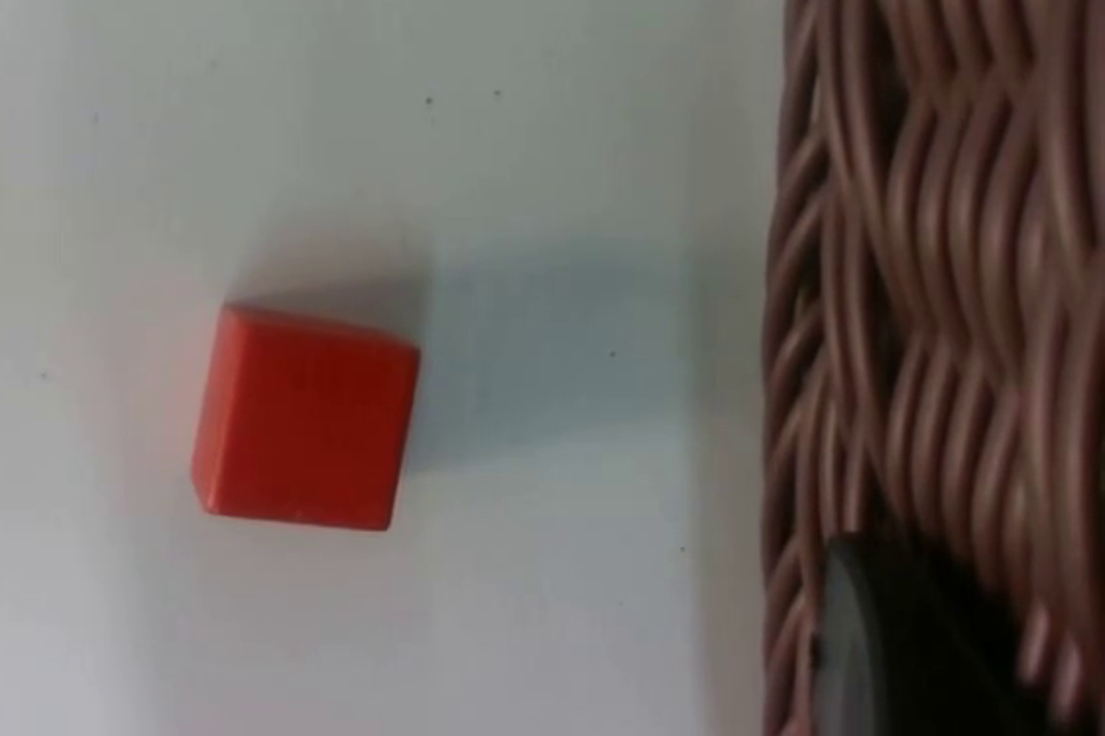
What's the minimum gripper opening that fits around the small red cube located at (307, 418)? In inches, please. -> 1.3in
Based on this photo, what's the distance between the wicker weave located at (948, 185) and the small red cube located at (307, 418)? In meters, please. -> 0.100m
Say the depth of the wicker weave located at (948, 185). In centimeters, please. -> 13.6cm
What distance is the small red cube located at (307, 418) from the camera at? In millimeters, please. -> 187mm
